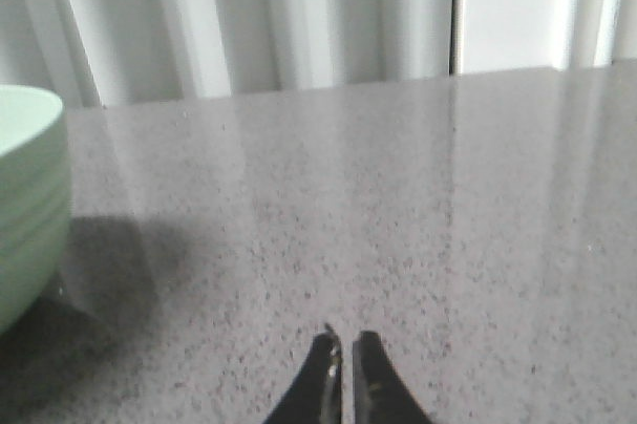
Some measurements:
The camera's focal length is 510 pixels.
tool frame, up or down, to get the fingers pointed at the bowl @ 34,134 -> up
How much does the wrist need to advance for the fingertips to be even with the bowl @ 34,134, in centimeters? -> 10 cm
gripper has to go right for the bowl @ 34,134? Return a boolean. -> false
